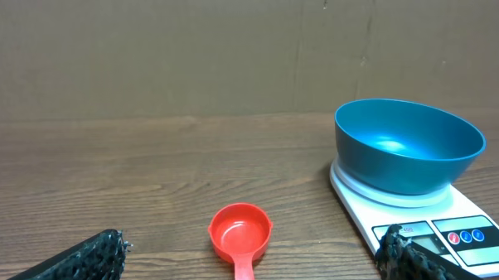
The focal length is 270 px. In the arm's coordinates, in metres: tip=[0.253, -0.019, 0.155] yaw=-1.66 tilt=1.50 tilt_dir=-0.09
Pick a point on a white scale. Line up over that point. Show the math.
White scale: pixel (445, 223)
Going straight down, the gripper lands: below the picture
Gap right in the picture ≈ 0.216 m
Gap up in the picture ≈ 0.153 m
Picture right, in the arm's axes = (cos(yaw), sin(yaw)) = (cos(-1.66), sin(-1.66)) = (-0.089, -0.996)
Picture up, in the arm's axes = (-sin(yaw), cos(yaw)) = (0.996, -0.089)
Move = gap right × picture right + gap up × picture up = 0.216 × (-0.089, -0.996) + 0.153 × (0.996, -0.089) = (0.133, -0.229) m
New position = tip + move = (0.253, -0.019) + (0.133, -0.229) = (0.386, -0.248) m
Length of the move = √(0.133² + (-0.229)²) = 0.265 m
Lined up already (within 0.02 m)? 0.265 ≥ 0.02, so no
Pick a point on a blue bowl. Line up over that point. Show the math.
Blue bowl: pixel (409, 146)
Going straight down, the gripper lands: below the picture
Gap right in the picture ≈ 0.232 m
Gap up in the picture ≈ 0.283 m
Picture right, in the arm's axes = (cos(yaw), sin(yaw)) = (cos(-1.66), sin(-1.66)) = (-0.089, -0.996)
Picture up, in the arm's axes = (-sin(yaw), cos(yaw)) = (0.996, -0.089)
Move = gap right × picture right + gap up × picture up = 0.232 × (-0.089, -0.996) + 0.283 × (0.996, -0.089) = (0.261, -0.256) m
New position = tip + move = (0.253, -0.019) + (0.261, -0.256) = (0.514, -0.275) m
Length of the move = √(0.261² + (-0.256)²) = 0.366 m
Lined up already (within 0.02 m)? 0.366 ≥ 0.02, so no
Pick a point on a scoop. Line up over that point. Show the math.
Scoop: pixel (240, 227)
Going straight down, the gripper lands: below the picture
Gap right in the picture ≈ -0.014 m
Gap up in the picture ≈ 0.155 m
Picture right, in the arm's axes = (cos(yaw), sin(yaw)) = (cos(-1.66), sin(-1.66)) = (-0.089, -0.996)
Picture up, in the arm's axes = (-sin(yaw), cos(yaw)) = (0.996, -0.089)
Move = gap right × picture right + gap up × picture up = -0.014 × (-0.089, -0.996) + 0.155 × (0.996, -0.089) = (0.156, 0.000) m
New position = tip + move = (0.253, -0.019) + (0.156, 0.000) = (0.409, -0.019) m
Length of the move = √(0.156² + 0.000²) = 0.156 m
Lined up already (within 0.02 m)? 0.156 ≥ 0.02, so no
